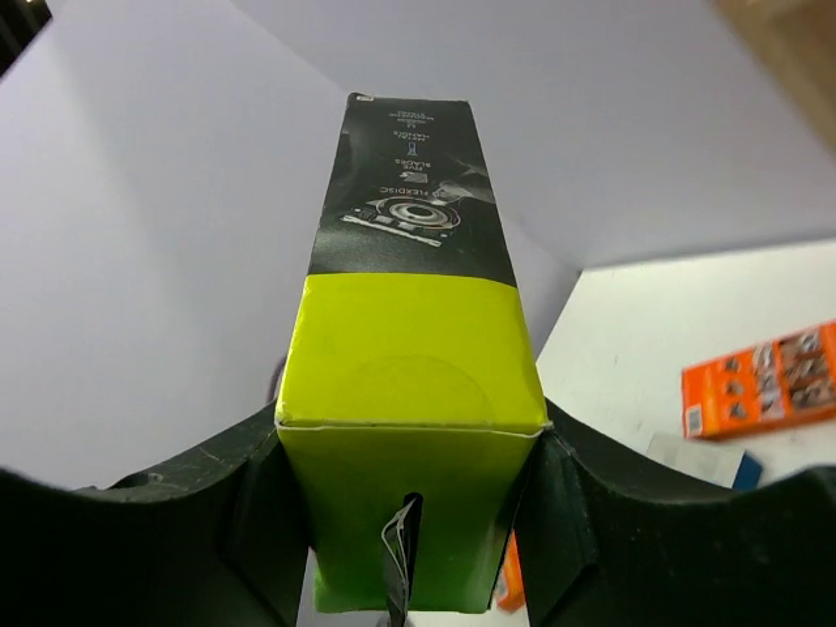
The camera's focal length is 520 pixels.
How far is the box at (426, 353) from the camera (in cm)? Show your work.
Physical size ~ 5.0 cm
Edge pixels: (289, 352), (531, 354)
Apparent size = sqrt((531 - 289)**2 + (354 - 352)**2) = 242 px
Depth = focal length * physical size / apparent size = 520 * 5.0 / 242 = 10.7 cm
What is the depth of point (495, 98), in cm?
70.7
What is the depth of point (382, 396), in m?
0.10
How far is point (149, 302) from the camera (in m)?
0.76
